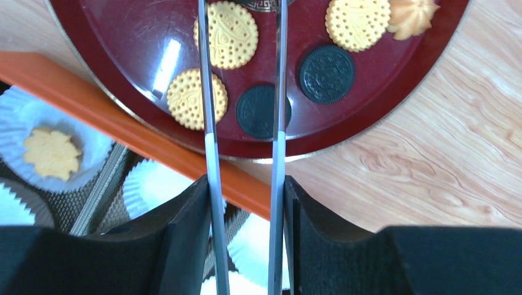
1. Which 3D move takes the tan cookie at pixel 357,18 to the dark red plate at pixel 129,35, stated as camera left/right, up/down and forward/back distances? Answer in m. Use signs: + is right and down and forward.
-0.175, +0.012, +0.003
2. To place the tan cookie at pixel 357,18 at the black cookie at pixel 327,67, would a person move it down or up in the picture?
down
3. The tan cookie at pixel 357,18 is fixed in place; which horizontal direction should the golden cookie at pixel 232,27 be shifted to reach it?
right
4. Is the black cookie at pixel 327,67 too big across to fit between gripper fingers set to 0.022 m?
Yes.
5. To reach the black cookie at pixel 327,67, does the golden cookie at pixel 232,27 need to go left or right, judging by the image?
right
